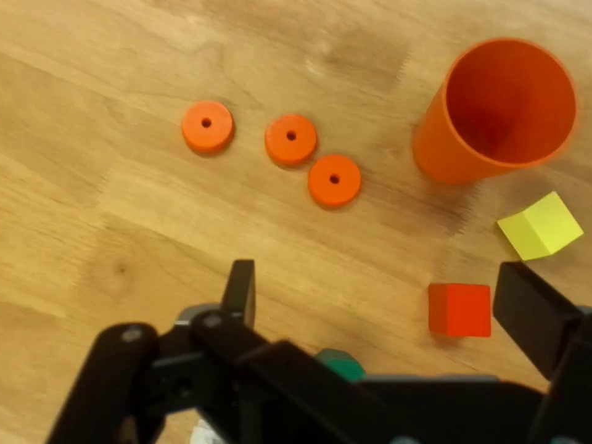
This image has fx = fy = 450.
Tell me the distance from the viewpoint to the spot at pixel [136, 53]. [centimeters] A rough figure will do. Say it as you would aloud. Answer: thirty-three centimetres
Tell me the distance from the viewpoint to the spot at pixel [35, 378]. [centimeters] A rough figure will do. Say it as you would aloud. Answer: twenty-nine centimetres
Tell me the distance from the viewpoint to the spot at pixel [232, 253]. [centimeters] A rough figure will do. Say it as you would aloud. Answer: thirty-one centimetres
Tell me the distance from the viewpoint to the spot at pixel [446, 66]. [centimeters] A rough figure will do. Say it as you would aloud. Answer: thirty-four centimetres
Tell me the distance from the viewpoint to the spot at pixel [64, 363]. [centimeters] A rough figure will do. Say it as you would aloud. Answer: twenty-nine centimetres
Tell me the distance from the viewpoint to the spot at pixel [146, 243]. [centimeters] A rough figure will do. Say it as you would aloud. Answer: thirty-one centimetres
Depth of the spot at pixel [578, 375] from the viewer? [centimeters] A rough figure will do. Say it as you would aloud. Answer: nine centimetres
